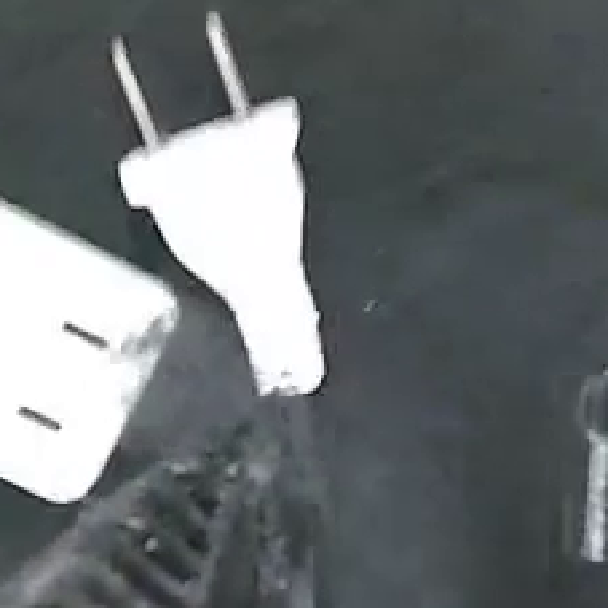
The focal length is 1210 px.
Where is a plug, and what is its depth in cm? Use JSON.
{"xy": [220, 188], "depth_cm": 17.1}
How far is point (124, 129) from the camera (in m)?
0.172
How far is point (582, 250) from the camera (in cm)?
18.2
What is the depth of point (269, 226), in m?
0.174
